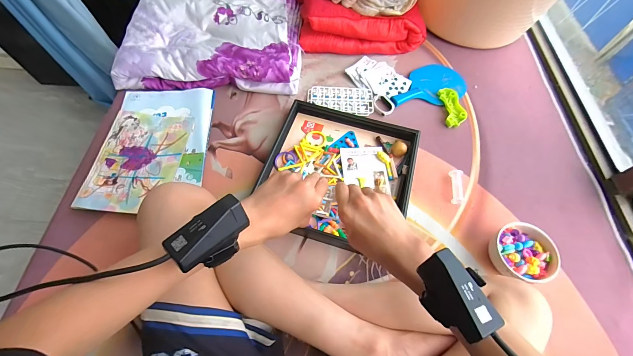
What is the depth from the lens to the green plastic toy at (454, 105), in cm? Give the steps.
Opposite edges: (446, 87), (456, 127)
True span across the line of sight ≈ 10.4 cm
Span in the image = √((456 - 446)² + (127 - 87)²) = 41 px
Focal length ≈ 280 px
Depth = focal length · true span / span in the image = 280 · 10.4 / 41 = 71.0 cm
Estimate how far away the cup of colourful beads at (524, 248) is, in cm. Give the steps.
Opposite edges: (488, 254), (560, 254)
True span across the line of sight ≈ 13.3 cm
Span in the image = 560 - 488 = 72 px
Depth = focal length · true span / span in the image = 280 · 13.3 / 72 = 51.7 cm
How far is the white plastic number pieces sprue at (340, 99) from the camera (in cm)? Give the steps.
Opposite edges: (306, 98), (373, 103)
True span across the line of sight ≈ 16.9 cm
Span in the image = √((373 - 306)² + (103 - 98)²) = 67 px
Depth = focal length · true span / span in the image = 280 · 16.9 / 67 = 70.6 cm
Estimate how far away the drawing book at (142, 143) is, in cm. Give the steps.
Opposite edges: (71, 206), (213, 91)
True span across the line of sight ≈ 40.6 cm
Span in the image = √((213 - 71)² + (206 - 91)²) = 183 px
Depth = focal length · true span / span in the image = 280 · 40.6 / 183 = 62.1 cm
